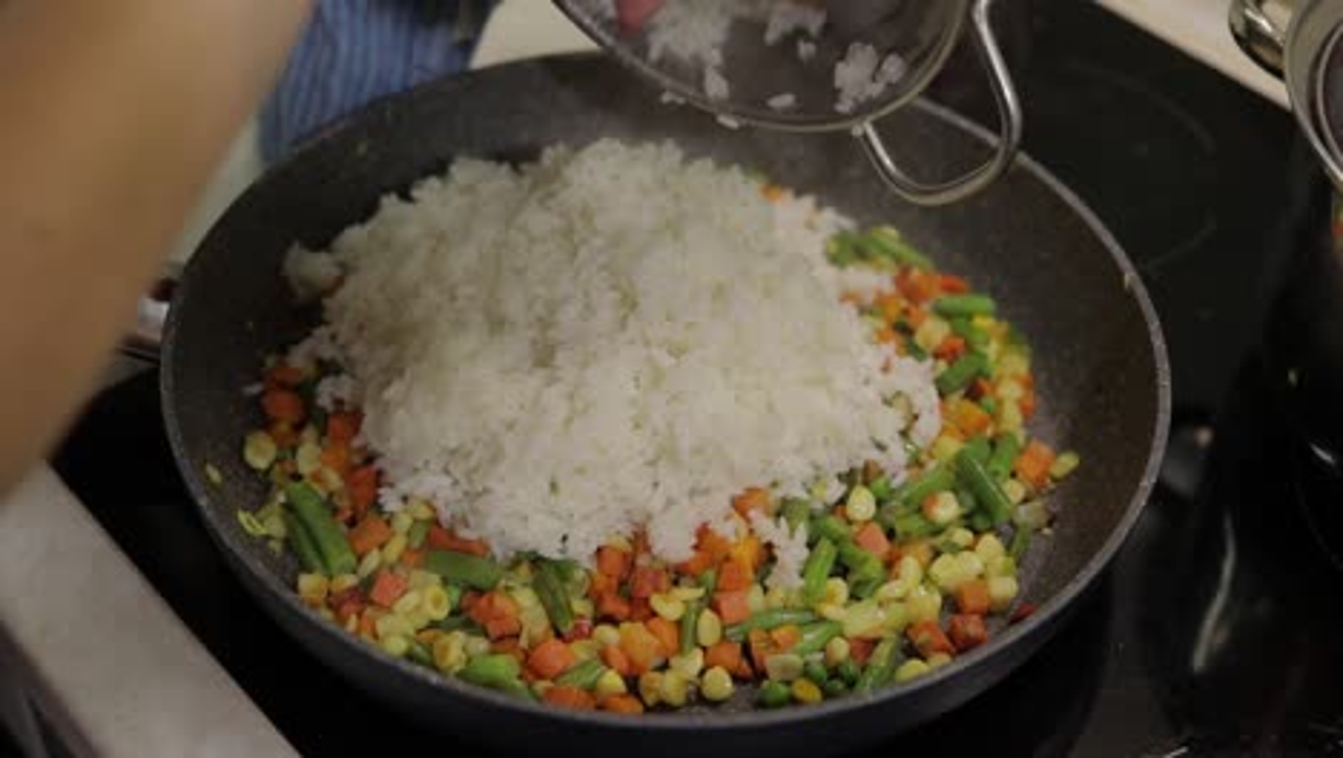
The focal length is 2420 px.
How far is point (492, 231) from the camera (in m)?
0.752
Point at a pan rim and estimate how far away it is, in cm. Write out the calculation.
Position in the image: (710, 716)
Endpoints: (210, 526), (1157, 457)
Size in pixels = √((1157 - 210)² + (526 - 457)²) = 950 px
Real size ≈ 25.4 cm
Distance = focal length × real size / size in pixels = 2420 × 25.4 / 950 = 64.7 cm
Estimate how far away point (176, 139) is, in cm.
51.2
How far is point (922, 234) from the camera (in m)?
0.812
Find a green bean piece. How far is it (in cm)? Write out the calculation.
Position in the image: (767, 621)
Endpoints: (724, 633), (810, 613)
Size in pixels = √((810 - 724)² + (633 - 613)²) = 88 px
Real size ≈ 2.5 cm
Distance = focal length × real size / size in pixels = 2420 × 2.5 / 88 = 68.8 cm
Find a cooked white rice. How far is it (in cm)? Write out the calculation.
Position in the image: (606, 348)
Endpoints: (319, 331), (934, 389)
Size in pixels = √((934 - 319)² + (389 - 331)²) = 618 px
Real size ≈ 18.5 cm
Distance = focal length × real size / size in pixels = 2420 × 18.5 / 618 = 72.4 cm
